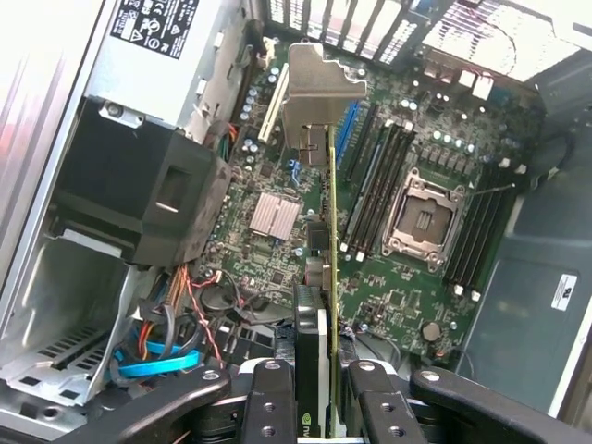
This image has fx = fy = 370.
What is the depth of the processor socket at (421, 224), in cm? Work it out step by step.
Actual span ≈ 8.3 cm
Edges: (411, 255), (436, 185)
Span in the image = √((436 − 411)² + (255 − 185)²) = 74 px
Distance from the camera = focal length × actual span ÷ span in the image = 370 × 8.3 ÷ 74 = 41.5 cm
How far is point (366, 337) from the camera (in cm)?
40.7
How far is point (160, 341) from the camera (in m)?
0.301
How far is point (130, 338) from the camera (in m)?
0.291
